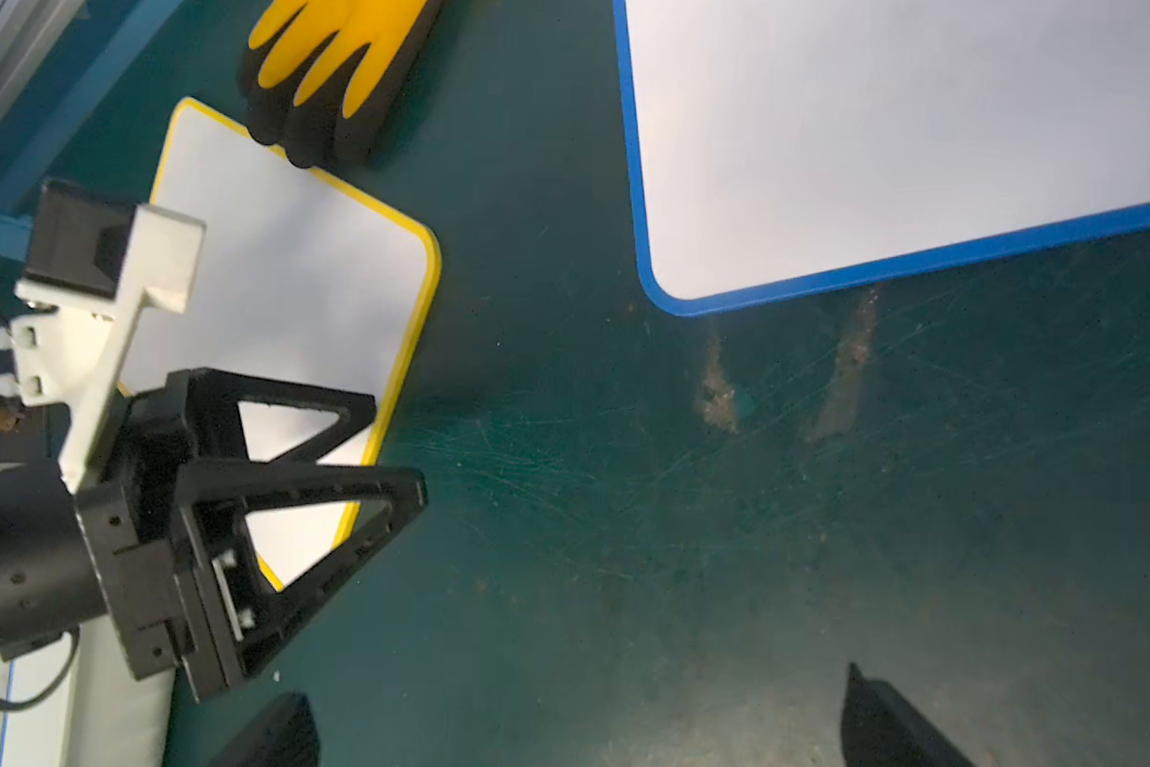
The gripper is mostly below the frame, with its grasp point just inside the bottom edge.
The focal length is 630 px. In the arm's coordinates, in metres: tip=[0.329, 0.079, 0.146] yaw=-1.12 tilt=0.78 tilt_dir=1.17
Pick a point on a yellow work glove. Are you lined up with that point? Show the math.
Yellow work glove: pixel (364, 7)
Spot straight below the gripper: (795, 578)
Offset right in the image ≈ -0.193 m
Offset up in the image ≈ 0.241 m
Image right, in the arm's axes = (cos(yaw), sin(yaw)) = (cos(-1.12), sin(-1.12)) = (0.436, -0.900)
Image up, in the arm's axes = (-sin(yaw), cos(yaw)) = (0.900, 0.436)
Move = offset right × image right + offset up × image up = -0.193 × (0.436, -0.900) + 0.241 × (0.900, 0.436) = (0.133, 0.279) m
Target = tip + move = (0.329, 0.079) + (0.133, 0.279) = (0.462, 0.358) m
Distance to move = √(0.133² + 0.279²) = 0.309 m
Lined up (within 0.02 m)? 0.309 ≥ 0.02, so no
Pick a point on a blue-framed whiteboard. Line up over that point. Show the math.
Blue-framed whiteboard: pixel (1028, 34)
Spot straight below the gripper: (795, 578)
Offset right in the image ≈ 0.070 m
Offset up in the image ≈ 0.154 m
Image right, in the arm's axes = (cos(yaw), sin(yaw)) = (cos(-1.12), sin(-1.12)) = (0.436, -0.900)
Image up, in the arm's axes = (-sin(yaw), cos(yaw)) = (0.900, 0.436)
Move = offset right × image right + offset up × image up = 0.070 × (0.436, -0.900) + 0.154 × (0.900, 0.436) = (0.169, 0.004) m
Target = tip + move = (0.329, 0.079) + (0.169, 0.004) = (0.498, 0.083) m
Distance to move = √(0.169² + 0.004²) = 0.169 m
Lined up already (within 0.02 m)? 0.169 ≥ 0.02, so no
